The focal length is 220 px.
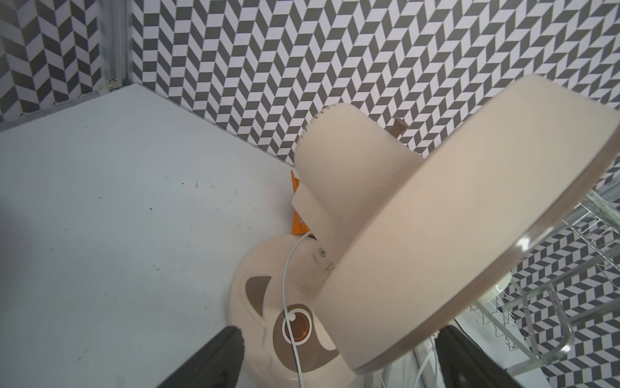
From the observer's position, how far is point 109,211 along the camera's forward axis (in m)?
0.28

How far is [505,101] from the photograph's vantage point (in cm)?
8.1

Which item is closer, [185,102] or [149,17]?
[149,17]

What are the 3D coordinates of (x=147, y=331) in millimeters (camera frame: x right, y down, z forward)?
(-171, 128, 221)

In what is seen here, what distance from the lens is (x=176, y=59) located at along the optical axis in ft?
1.51

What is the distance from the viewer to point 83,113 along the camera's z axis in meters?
0.36

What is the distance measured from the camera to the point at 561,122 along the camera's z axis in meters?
0.08

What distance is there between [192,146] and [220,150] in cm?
6.0

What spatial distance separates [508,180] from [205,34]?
21.66 inches

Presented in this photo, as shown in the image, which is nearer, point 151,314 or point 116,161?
point 151,314

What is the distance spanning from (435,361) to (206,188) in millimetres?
507

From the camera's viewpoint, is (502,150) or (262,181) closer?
(502,150)

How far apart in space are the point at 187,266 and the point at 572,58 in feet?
2.72

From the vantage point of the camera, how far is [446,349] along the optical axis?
81 millimetres

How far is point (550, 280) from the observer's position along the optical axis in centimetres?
55.4

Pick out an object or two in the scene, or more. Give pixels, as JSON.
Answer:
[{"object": "big beige fan", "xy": [436, 218]}]

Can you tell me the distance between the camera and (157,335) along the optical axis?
0.733ft

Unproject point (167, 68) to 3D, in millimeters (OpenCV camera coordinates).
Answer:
(-320, -259, 468)
